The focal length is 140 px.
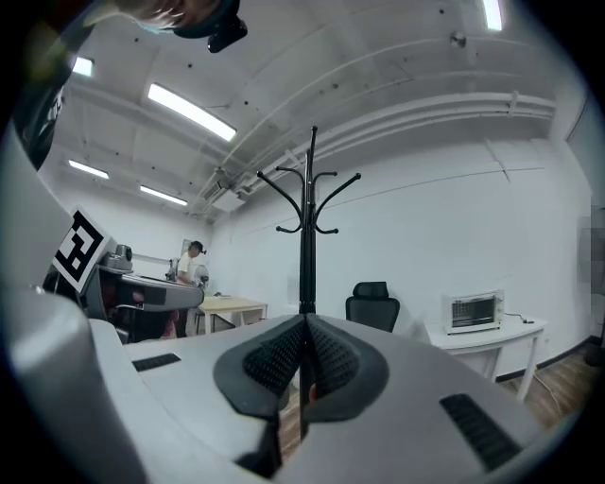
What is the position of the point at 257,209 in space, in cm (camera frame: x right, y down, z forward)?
(-113.9, -79.7, 317.2)

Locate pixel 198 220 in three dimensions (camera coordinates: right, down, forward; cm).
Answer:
(-397.1, -85.0, 452.5)

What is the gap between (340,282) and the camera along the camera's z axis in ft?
5.452

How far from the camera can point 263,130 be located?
7.212ft

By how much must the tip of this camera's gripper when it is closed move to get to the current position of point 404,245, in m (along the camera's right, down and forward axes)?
(1.018, -0.037, 1.220)

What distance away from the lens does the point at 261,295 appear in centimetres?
247.0

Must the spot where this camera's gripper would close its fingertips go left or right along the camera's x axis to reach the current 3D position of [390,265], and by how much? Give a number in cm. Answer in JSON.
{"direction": "right", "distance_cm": 88.7}

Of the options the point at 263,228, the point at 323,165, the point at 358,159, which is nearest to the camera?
the point at 358,159

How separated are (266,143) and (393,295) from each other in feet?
10.729

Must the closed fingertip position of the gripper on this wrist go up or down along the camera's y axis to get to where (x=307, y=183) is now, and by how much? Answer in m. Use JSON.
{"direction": "up", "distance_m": 0.292}

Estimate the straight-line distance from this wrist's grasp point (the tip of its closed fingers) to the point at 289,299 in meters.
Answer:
1.781

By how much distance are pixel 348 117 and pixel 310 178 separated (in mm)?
2114

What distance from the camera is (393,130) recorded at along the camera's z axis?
125.2 centimetres

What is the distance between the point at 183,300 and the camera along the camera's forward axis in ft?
0.521

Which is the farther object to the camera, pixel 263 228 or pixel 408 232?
pixel 263 228

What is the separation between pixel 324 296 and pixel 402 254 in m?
1.028

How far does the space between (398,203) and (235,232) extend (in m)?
3.648

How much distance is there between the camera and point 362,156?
6.082 ft

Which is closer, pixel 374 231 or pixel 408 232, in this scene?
pixel 408 232

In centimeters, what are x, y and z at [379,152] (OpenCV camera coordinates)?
(102.9, -129.2, 170.5)

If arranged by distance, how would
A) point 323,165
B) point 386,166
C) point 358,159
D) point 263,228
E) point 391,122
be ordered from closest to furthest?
point 391,122 → point 386,166 → point 358,159 → point 323,165 → point 263,228

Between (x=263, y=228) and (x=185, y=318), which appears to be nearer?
(x=185, y=318)

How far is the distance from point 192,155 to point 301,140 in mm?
2414

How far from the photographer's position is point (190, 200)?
358.8 centimetres

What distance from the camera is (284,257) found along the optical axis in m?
2.316

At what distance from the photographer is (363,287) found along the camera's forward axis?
134.5 centimetres

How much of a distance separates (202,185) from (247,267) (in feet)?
8.986
